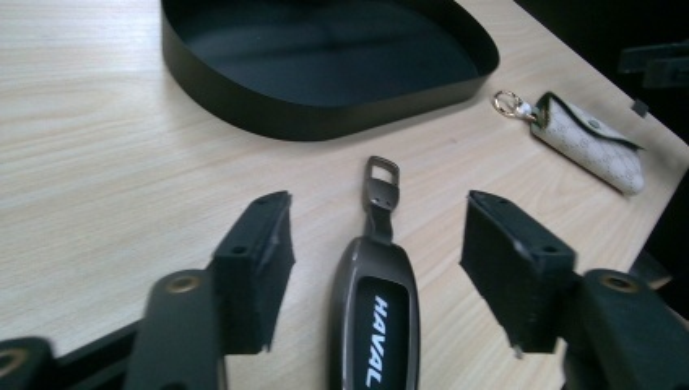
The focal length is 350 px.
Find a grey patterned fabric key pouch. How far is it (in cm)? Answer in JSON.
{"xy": [566, 127], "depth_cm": 30.7}
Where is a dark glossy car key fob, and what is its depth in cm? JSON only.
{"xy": [374, 304], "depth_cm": 15.0}
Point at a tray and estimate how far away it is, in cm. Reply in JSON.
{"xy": [309, 70], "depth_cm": 25.3}
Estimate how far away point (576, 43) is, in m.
0.538
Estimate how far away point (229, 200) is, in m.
0.173
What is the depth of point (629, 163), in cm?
31.3
